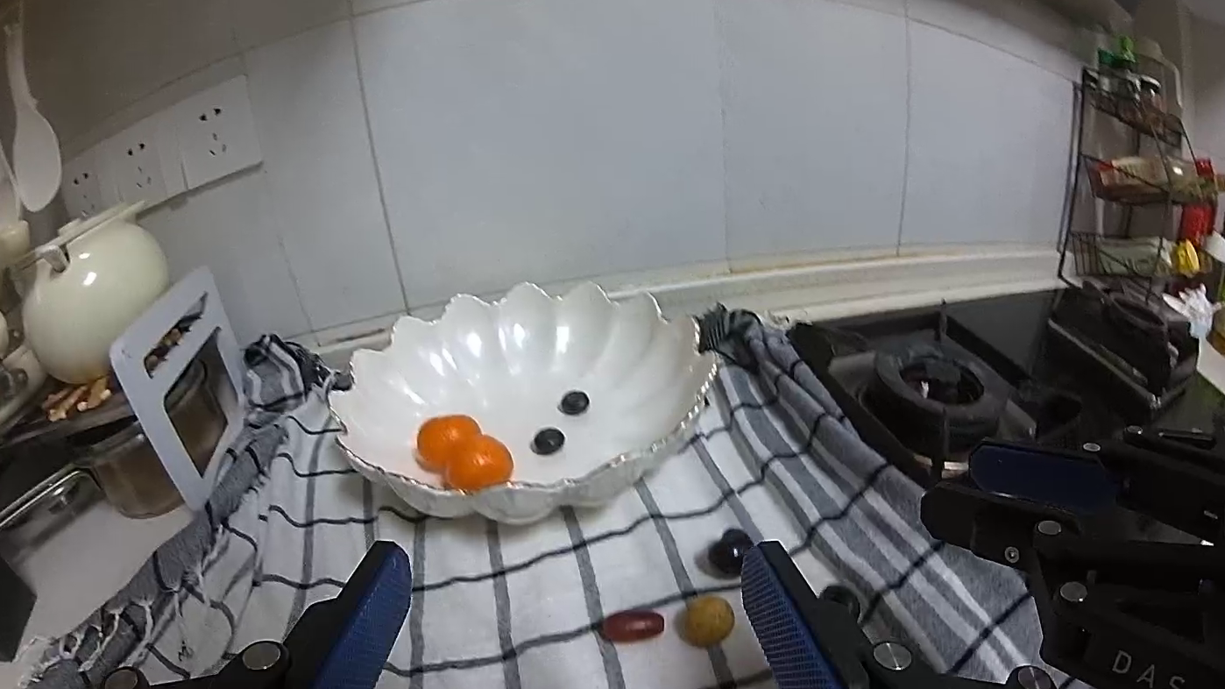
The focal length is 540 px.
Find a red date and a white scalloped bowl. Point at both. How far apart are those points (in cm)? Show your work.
Red date: at (633, 627), depth ≈ 25.9 cm
White scalloped bowl: at (618, 346), depth ≈ 47.4 cm
Offset across the image ≈ 16.6 cm
Depth offset = 47.4 − 25.9 = 21.5 cm
Distance = √(offset across the image² + depth offset²) = √(16.6² + 21.5²) = 27.2 cm
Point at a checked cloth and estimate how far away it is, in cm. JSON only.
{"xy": [495, 688], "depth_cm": 24.7}
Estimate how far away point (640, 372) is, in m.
0.45
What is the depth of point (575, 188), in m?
0.48
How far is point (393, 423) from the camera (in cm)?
40.0
